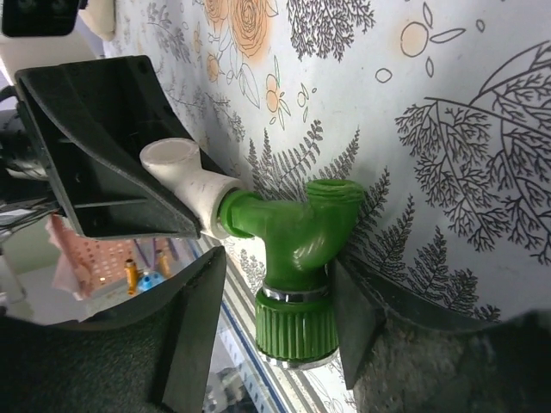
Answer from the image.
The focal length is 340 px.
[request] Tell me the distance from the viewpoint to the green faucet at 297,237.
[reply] 12.9 cm
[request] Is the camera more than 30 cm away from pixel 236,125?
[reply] no
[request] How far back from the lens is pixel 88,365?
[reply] 4.8 cm
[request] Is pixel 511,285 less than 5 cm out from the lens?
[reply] no
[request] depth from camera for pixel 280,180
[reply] 17.6 cm
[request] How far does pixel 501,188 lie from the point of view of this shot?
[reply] 8.3 cm
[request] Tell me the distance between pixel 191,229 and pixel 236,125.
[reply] 6.8 cm
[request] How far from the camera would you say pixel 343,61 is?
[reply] 11.7 cm
